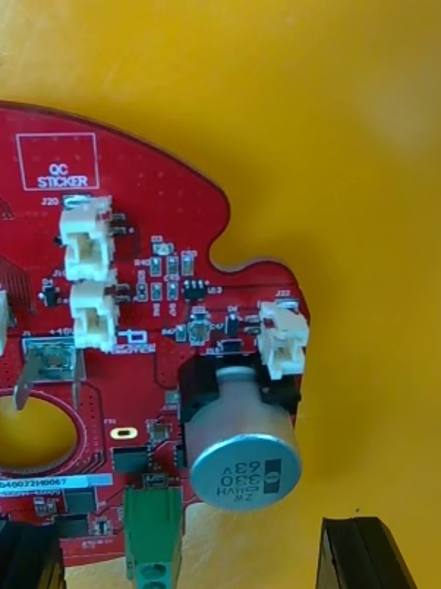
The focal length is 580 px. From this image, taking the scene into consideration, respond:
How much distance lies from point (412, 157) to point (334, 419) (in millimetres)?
50

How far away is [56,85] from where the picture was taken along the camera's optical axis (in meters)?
0.080

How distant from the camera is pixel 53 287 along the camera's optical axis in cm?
7.9

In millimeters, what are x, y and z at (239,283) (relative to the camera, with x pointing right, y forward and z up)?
(3, 84, 2)

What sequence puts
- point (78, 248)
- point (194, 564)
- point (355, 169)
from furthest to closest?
point (194, 564) > point (355, 169) > point (78, 248)

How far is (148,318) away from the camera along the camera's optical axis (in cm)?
8.4

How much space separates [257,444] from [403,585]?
3.2cm

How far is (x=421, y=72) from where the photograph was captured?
86 millimetres

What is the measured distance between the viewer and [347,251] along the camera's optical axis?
9.7 cm

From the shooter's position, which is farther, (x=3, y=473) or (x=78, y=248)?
(x=3, y=473)

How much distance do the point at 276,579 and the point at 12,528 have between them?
0.060 m

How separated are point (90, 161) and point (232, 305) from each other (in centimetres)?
3.0

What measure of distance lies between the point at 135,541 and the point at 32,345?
0.038m

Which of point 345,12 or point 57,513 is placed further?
point 57,513

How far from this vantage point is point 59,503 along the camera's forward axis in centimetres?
10.4

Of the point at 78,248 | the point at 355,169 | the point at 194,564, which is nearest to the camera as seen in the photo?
the point at 78,248

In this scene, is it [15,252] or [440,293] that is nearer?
[15,252]

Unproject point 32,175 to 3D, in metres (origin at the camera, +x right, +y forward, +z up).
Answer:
(-0.023, 0.070, 0.015)

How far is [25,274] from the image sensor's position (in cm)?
7.8

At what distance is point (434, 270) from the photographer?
100 millimetres

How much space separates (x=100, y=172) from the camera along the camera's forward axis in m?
0.071

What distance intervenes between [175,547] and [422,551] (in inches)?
2.45

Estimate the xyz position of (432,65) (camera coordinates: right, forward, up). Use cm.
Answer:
(3.2, 8.6, 3.5)
